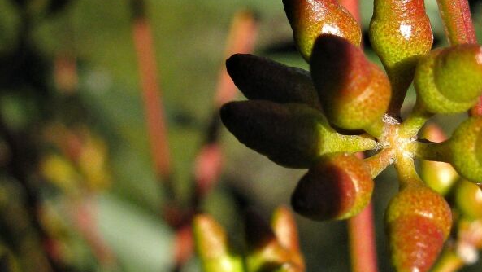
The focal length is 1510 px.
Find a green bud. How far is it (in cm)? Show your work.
Location: (288, 133)
Edges: (220, 115), (372, 146)
Span in the image = √((372 − 220)² + (146 − 115)²) = 155 px
True span ≈ 1.3 cm
Distance = focal length × true span / span in the image = 1510 × 1.3 / 155 = 12.7 cm
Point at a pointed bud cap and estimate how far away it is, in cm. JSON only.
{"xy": [400, 23], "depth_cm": 12.3}
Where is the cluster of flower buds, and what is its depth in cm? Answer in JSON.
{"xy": [368, 111], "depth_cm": 11.9}
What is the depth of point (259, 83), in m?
0.124
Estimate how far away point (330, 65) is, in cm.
11.6
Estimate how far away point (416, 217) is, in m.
0.121
